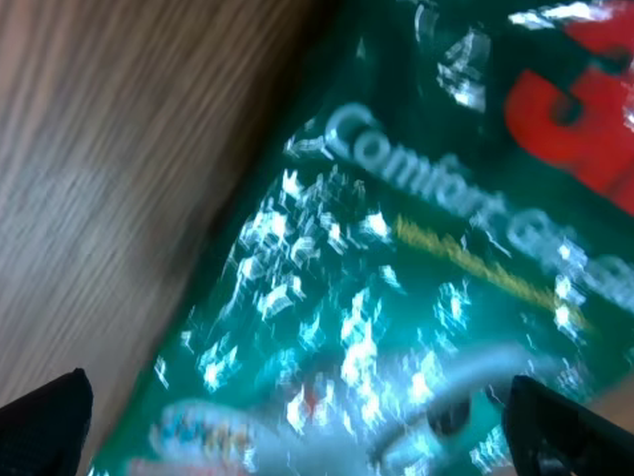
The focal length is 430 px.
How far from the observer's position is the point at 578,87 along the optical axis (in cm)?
9.6

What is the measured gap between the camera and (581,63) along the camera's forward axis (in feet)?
0.305

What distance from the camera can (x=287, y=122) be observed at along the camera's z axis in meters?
0.094

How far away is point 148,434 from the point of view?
142 millimetres

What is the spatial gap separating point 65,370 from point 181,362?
3.6 centimetres

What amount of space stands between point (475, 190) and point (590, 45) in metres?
0.037

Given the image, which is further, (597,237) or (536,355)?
(536,355)

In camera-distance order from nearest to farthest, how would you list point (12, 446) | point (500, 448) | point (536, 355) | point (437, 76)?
point (12, 446) → point (437, 76) → point (536, 355) → point (500, 448)

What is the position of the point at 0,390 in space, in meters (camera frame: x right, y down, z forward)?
(-0.098, 0.047, 0.128)

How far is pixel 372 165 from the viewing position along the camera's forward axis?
101 mm

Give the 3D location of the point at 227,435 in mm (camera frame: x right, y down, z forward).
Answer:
(-31, 68, 147)

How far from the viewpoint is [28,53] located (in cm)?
8.2

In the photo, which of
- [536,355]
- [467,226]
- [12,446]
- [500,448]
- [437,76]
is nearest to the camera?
[12,446]

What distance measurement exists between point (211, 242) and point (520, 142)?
78 millimetres

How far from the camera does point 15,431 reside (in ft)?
0.223

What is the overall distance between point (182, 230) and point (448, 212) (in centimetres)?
6.6

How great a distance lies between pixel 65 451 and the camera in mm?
83

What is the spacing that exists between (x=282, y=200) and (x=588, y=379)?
12.5cm

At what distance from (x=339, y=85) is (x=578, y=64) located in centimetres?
5.1

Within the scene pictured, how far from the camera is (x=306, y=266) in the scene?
0.372ft

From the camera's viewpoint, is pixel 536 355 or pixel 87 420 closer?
pixel 87 420

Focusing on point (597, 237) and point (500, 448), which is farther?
point (500, 448)

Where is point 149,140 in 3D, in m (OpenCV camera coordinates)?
(-0.037, -0.022, 0.093)
